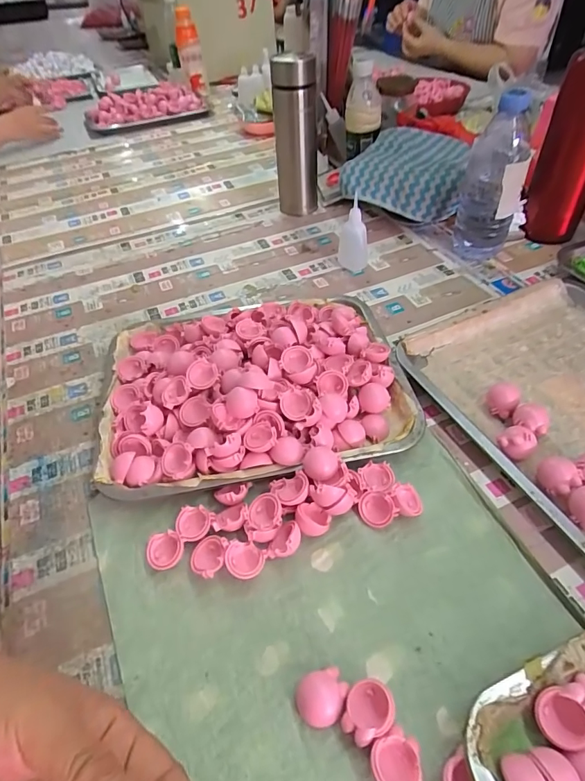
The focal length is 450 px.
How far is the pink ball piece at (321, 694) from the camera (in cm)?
28.6
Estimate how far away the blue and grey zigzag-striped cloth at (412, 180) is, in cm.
69.8
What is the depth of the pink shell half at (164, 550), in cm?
35.4
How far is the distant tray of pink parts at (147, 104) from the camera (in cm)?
121.5
